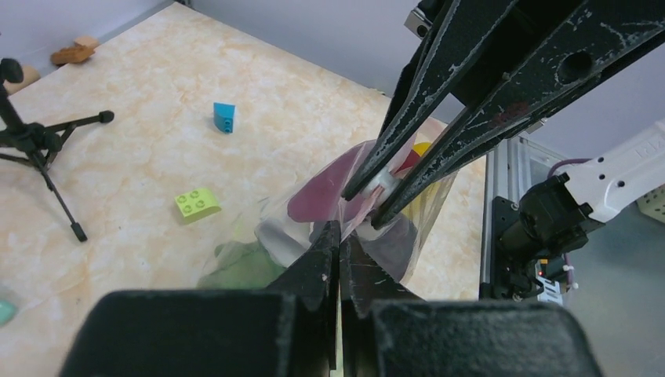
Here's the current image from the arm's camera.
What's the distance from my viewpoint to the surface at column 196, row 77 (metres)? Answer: 0.579
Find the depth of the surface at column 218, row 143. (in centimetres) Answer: 50.9
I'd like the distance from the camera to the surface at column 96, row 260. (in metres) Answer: 0.368
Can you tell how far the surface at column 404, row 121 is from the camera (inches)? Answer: 4.6
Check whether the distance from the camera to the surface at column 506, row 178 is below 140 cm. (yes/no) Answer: yes
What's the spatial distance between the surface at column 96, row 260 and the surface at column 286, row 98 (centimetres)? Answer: 38.2
